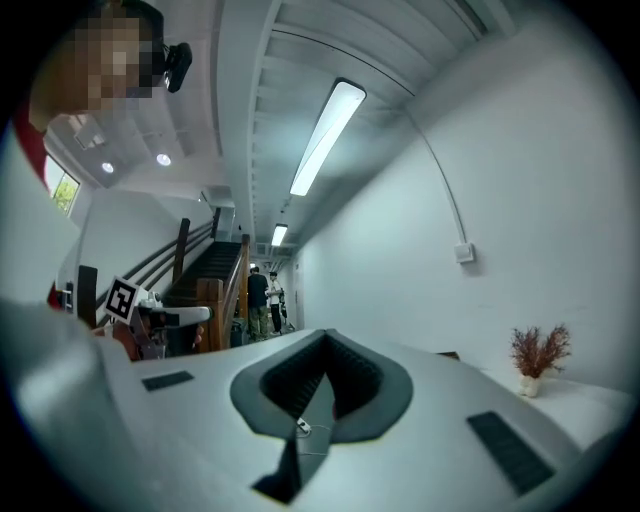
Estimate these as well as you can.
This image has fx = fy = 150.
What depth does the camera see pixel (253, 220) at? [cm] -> roughly 275.8 centimetres
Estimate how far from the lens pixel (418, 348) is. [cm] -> roughly 79.3 centimetres
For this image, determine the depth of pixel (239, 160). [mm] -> roughly 1273 millimetres
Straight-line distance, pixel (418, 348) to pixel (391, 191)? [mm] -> roughly 1169 millimetres
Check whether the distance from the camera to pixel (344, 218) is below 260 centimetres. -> yes
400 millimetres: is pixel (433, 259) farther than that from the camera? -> yes
